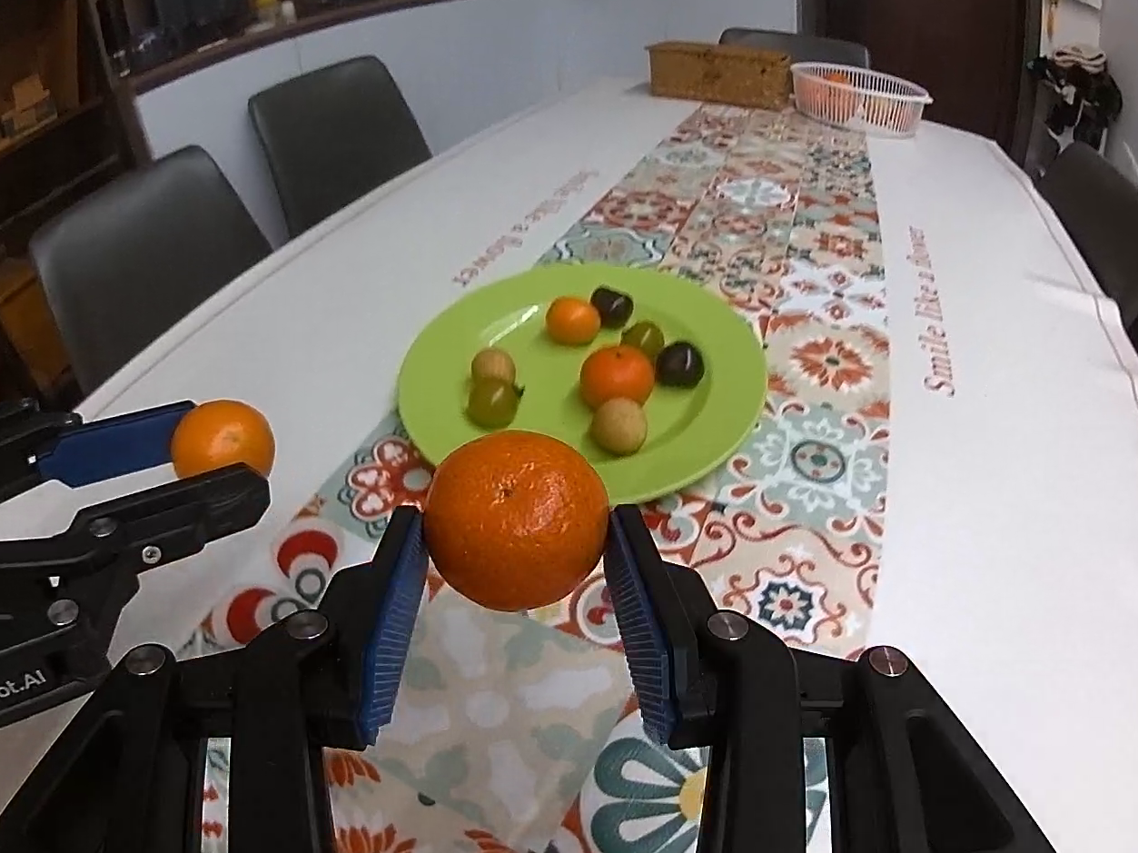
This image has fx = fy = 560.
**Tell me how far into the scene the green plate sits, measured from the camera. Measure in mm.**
Roughly 270mm.

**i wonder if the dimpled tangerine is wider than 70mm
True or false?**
false

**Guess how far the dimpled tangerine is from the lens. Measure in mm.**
Estimated at 106mm.

